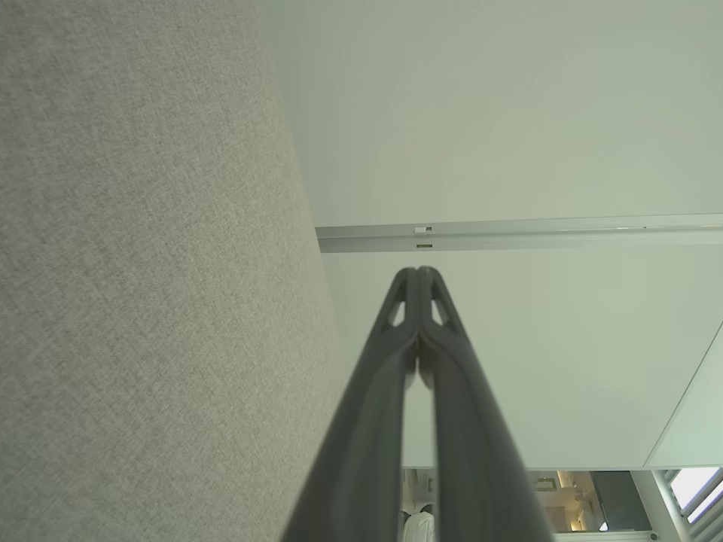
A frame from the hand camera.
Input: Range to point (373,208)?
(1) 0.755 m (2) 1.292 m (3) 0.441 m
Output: (1)
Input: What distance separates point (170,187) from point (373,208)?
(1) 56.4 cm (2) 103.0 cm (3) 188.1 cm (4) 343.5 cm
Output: (1)
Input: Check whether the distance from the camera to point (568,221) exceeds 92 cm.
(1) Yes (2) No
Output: (2)
